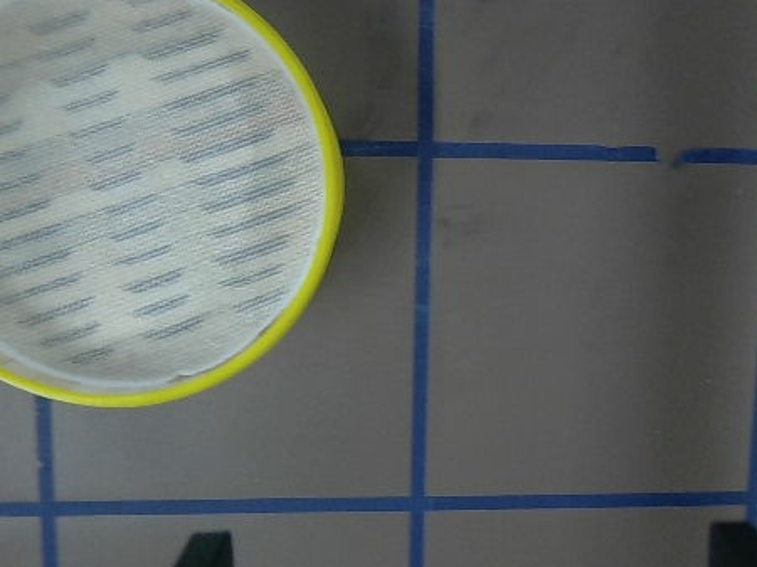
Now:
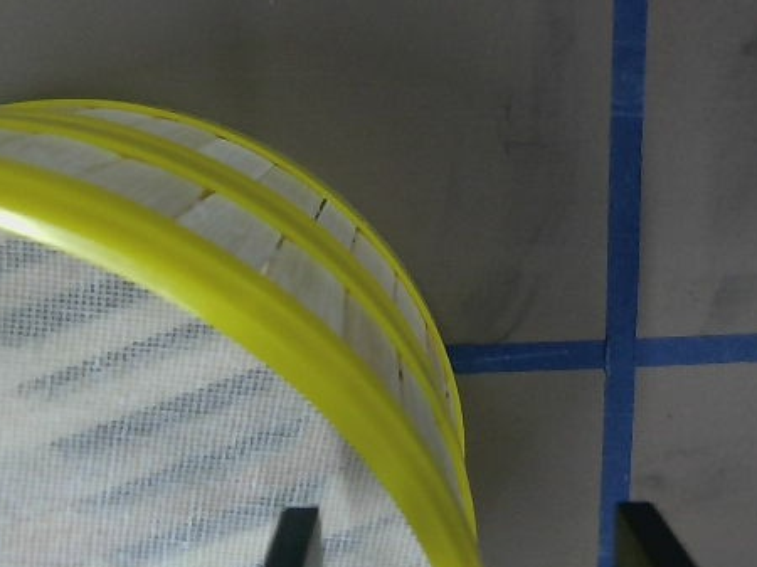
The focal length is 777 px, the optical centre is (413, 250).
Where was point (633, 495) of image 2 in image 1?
[433, 230]
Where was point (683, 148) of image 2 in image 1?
[454, 45]
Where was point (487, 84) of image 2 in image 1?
[359, 8]
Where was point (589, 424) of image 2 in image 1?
[409, 188]
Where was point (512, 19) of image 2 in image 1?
out of view
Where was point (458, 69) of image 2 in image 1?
[345, 0]
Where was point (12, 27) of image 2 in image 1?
out of view
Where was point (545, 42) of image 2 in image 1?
out of view
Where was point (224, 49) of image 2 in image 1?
out of view
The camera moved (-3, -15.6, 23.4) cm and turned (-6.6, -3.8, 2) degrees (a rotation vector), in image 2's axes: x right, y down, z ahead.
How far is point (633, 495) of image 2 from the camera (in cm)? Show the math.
In image 1: (433, 230)
Lens distortion: small
Corrected for the turn = (433, 230) rotated by (6.6, 3.8, -2) degrees = (483, 138)
Disparity in y = 138 - 495 = -357 px
Pixels from centre = 138 - 250 = -112 px
Depth = (focal length * move down - pixels from centre * move ahead) / disparity = (777 * (-15.6) - (-112) * 23.4) / (-357) = (-12121.2 - (-2620.8)) / (-357) = -9500.4 / (-357) = 26.6 cm
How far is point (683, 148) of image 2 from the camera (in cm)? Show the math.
In image 1: (454, 45)
Lens distortion: small
Corrected for the turn = (454, 45) rotated by (6.6, 3.8, -2) degrees = (499, -58)
Disparity in y = -58 - 148 = -206 px
Pixels from centre = -58 - 250 = -308 px
Depth = (focal length * move down - pixels from centre * move ahead) / disparity = (777 * (-15.6) - (-308) * 23.4) / (-206) = (-12121.2 - (-7207.2)) / (-206) = -4914 / (-206) = 23.9 cm
